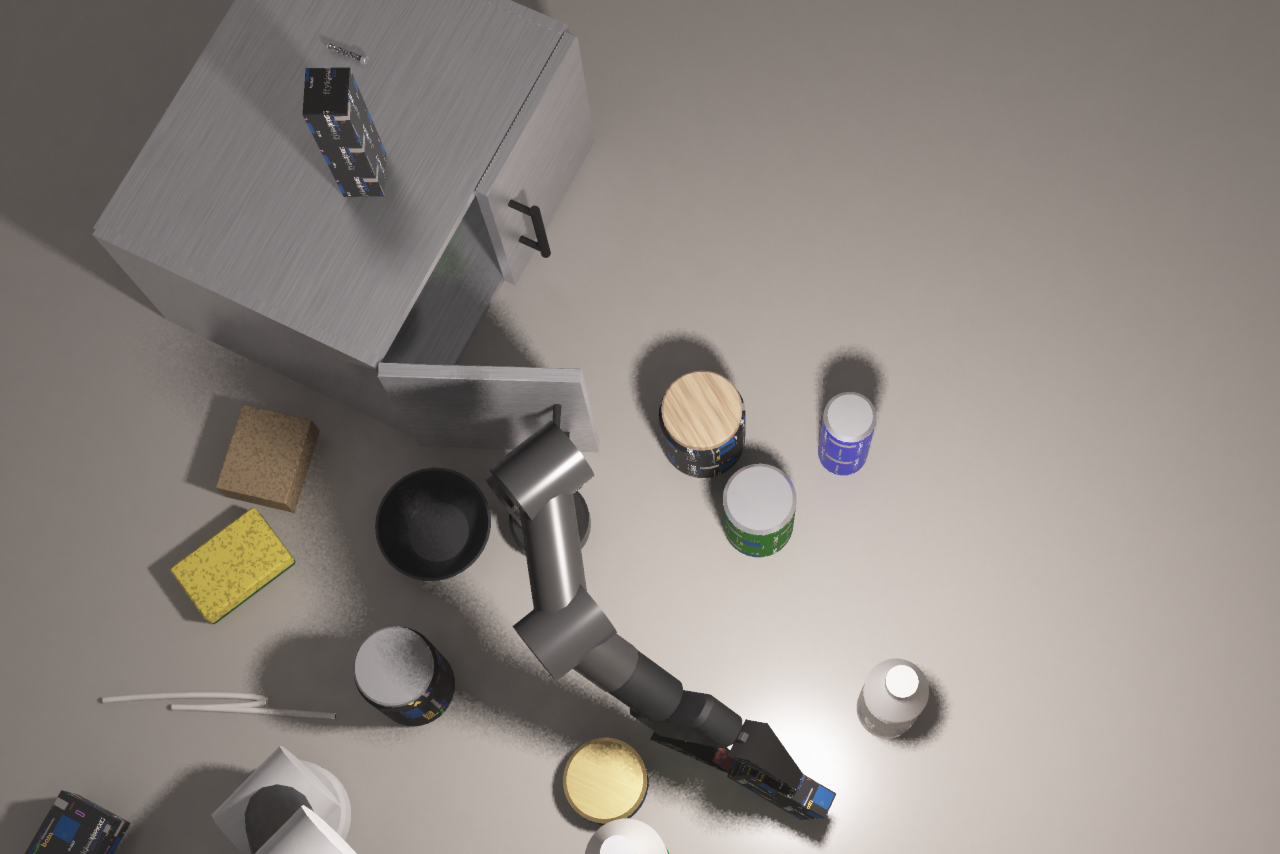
(1) Estimate the camera's range to the sponge at (232, 566). Give it in m. Reply in plain English.
Solution: That's 1.88 meters.
(2) Estimate the camera's range to point (536, 438). Give it in m. Reply in plain English.
Solution: That's 1.58 meters.
(3) Estimate the camera's range to point (237, 277). Give it in m. Reply in plain English.
Solution: That's 1.74 meters.
(4) Estimate the camera's range to the box at (785, 796). Give it in m. Reply in plain English.
Solution: That's 1.71 meters.
